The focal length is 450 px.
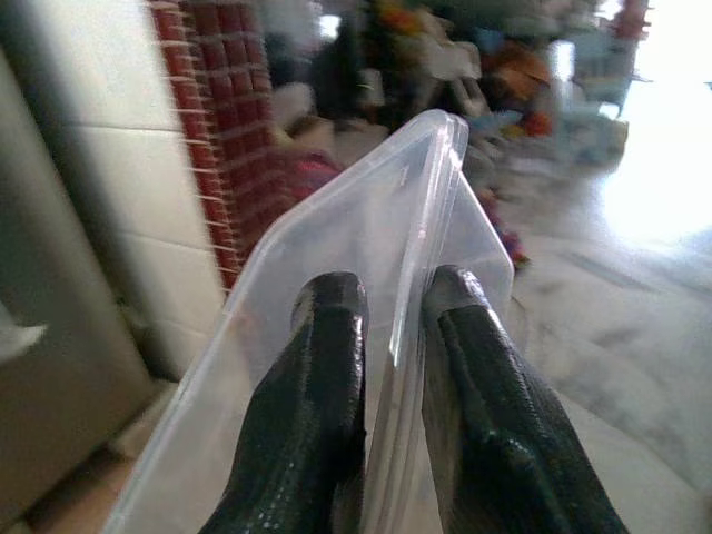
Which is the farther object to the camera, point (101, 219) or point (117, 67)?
point (101, 219)

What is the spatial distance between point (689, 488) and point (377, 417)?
104.7 cm

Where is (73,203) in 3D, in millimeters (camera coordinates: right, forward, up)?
(-557, 889, 114)

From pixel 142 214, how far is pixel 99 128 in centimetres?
17.3

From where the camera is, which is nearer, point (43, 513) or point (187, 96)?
point (187, 96)

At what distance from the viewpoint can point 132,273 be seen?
3.245ft

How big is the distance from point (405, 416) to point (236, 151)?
718 mm

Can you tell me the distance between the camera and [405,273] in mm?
98

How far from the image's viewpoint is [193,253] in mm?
865

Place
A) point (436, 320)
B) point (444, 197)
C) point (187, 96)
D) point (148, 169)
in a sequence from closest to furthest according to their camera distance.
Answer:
1. point (436, 320)
2. point (444, 197)
3. point (187, 96)
4. point (148, 169)

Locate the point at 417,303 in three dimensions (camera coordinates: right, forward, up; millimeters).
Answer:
(13, 92, -9)

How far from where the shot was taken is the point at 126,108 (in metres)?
0.77

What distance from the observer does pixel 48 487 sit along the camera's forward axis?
33.95 inches

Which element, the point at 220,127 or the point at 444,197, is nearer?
the point at 444,197

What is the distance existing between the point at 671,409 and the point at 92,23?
4.303ft

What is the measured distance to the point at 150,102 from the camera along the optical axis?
0.73 meters

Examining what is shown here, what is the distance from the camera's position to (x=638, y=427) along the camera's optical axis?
3.073 ft

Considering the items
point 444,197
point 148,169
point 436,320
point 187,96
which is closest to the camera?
point 436,320

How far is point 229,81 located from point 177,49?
0.09 meters

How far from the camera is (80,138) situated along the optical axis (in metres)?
0.85

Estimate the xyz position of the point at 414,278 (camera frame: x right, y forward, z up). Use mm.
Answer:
(12, 96, -4)

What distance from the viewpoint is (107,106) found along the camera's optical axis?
801 mm

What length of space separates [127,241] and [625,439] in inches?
43.81
